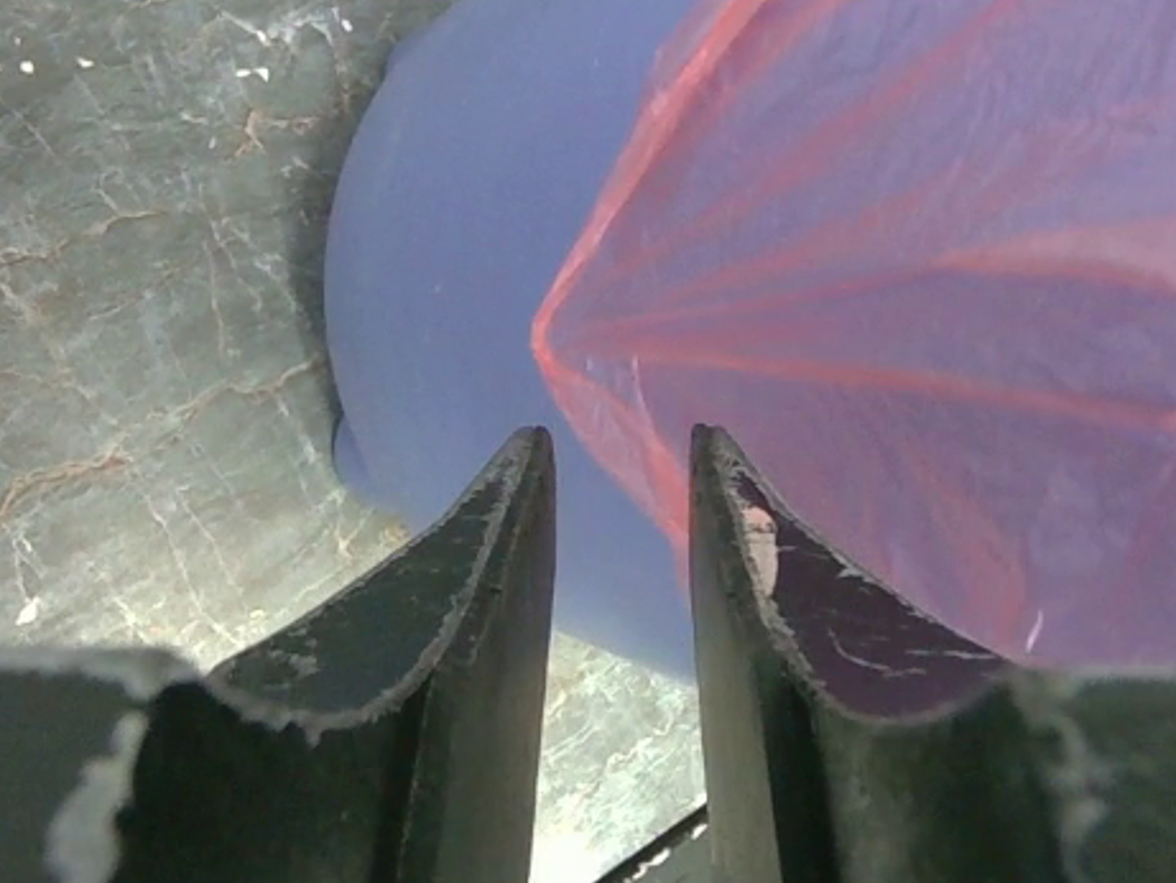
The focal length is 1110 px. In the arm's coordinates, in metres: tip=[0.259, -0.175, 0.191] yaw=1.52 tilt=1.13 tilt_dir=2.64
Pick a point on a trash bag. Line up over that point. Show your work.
Trash bag: at (1105, 111)
Going straight down, the gripper lands at: (147, 422)
Error right in the image ≈ 0.015 m
Error up in the image ≈ 0.037 m
Image right, in the arm's axes = (cos(yaw), sin(yaw)) = (cos(1.52), sin(1.52)) = (0.051, 0.999)
Image up, in the arm's axes = (-sin(yaw), cos(yaw)) = (-0.999, 0.051)
Move = error right · image right + error up · image up = 0.015 · (0.051, 0.999) + 0.037 · (-0.999, 0.051) = (-0.036, 0.017) m
Goal = tip + move = (0.259, -0.175) + (-0.036, 0.017) = (0.223, -0.158) m
Distance to move = √((-0.036)² + 0.017²) = 0.040 m
Lined up before the move (within 0.02 m)? 0.040 ≥ 0.02, so no
